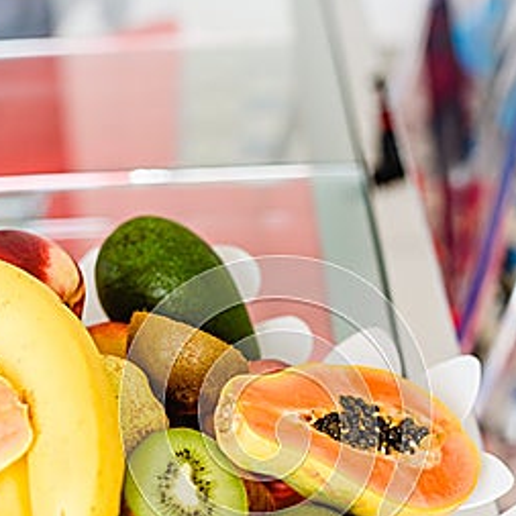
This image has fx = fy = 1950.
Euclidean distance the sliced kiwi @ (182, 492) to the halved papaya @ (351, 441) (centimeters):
8.7
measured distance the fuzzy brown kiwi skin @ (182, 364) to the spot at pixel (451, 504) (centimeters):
14.8
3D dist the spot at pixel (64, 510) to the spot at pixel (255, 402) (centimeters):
10.5
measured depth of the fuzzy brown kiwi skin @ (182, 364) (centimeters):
92.1
